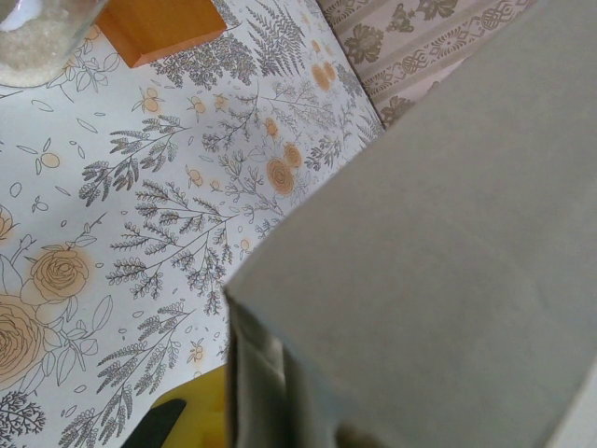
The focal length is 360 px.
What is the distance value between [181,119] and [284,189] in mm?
123

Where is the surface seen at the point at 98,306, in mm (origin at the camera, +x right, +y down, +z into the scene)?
(-115, 46, 203)

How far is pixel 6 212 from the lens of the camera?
0.598 feet

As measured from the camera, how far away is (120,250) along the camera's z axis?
0.222 meters

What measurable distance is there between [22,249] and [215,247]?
0.124 m

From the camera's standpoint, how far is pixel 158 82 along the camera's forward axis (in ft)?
0.927

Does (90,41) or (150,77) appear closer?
(90,41)

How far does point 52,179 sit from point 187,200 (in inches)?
3.52

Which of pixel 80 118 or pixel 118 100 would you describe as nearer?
pixel 80 118

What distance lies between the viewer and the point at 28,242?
0.186 meters

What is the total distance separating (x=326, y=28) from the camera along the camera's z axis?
58.2cm

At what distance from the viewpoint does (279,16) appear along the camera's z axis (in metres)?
0.470

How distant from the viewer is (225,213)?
0.980 ft

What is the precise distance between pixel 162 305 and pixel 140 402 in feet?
0.186

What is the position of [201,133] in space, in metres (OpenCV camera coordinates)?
(-0.084, -0.076, 0.304)

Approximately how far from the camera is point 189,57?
0.318m

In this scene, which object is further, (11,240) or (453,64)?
(453,64)
